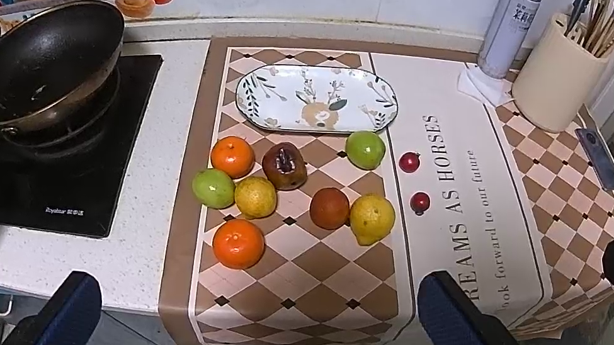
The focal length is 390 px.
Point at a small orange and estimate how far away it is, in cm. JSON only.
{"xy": [239, 243], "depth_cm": 46.9}
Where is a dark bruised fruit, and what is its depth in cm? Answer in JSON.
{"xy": [284, 166], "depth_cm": 52.2}
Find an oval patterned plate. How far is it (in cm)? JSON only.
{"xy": [278, 98], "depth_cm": 66.8}
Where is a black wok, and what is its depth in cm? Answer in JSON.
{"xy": [50, 63], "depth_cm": 65.0}
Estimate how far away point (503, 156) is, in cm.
59.3
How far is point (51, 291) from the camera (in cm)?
46.8
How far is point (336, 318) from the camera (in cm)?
45.2
